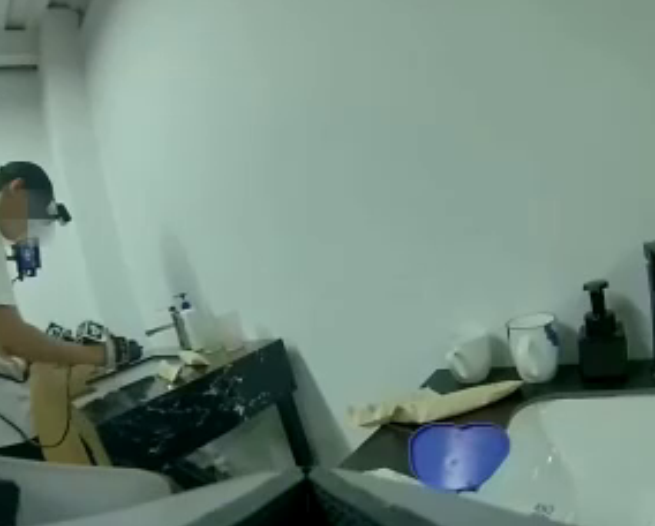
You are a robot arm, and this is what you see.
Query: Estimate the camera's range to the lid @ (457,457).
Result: It's 11.9 inches away.
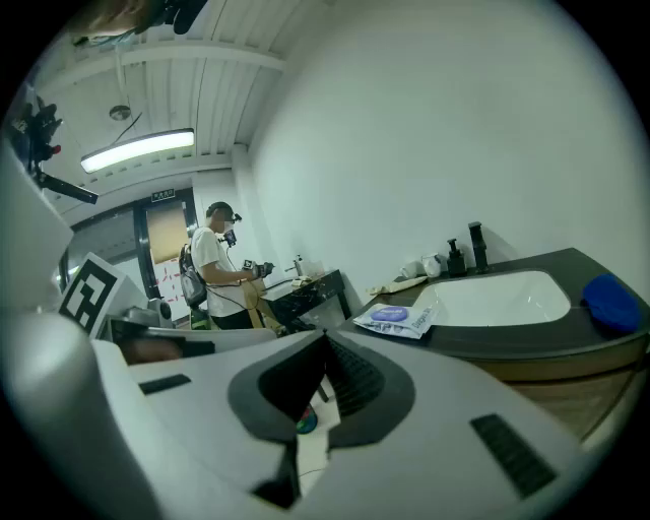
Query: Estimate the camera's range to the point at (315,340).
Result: It's 3.7 inches away.
